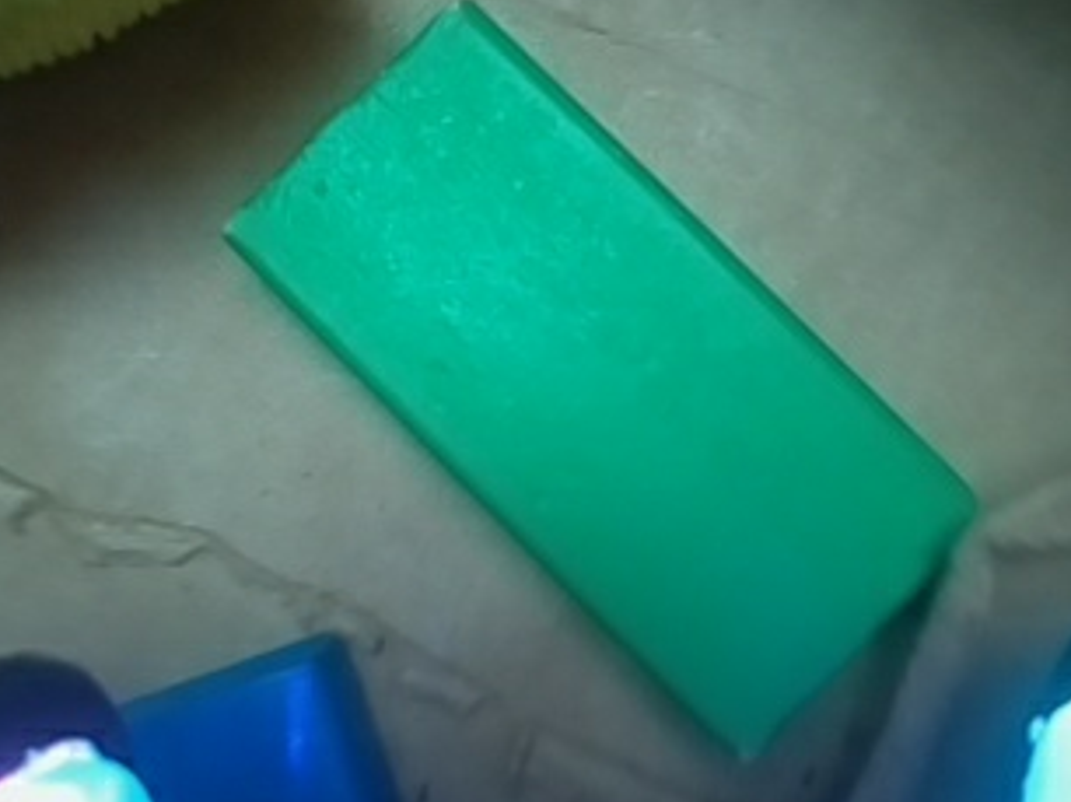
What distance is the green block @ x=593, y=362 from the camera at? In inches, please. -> The estimated depth of the green block @ x=593, y=362 from the camera is 3.6in.
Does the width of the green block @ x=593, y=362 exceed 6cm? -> no
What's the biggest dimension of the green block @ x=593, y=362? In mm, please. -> Lengthwise, the green block @ x=593, y=362 comes in at around 58mm.
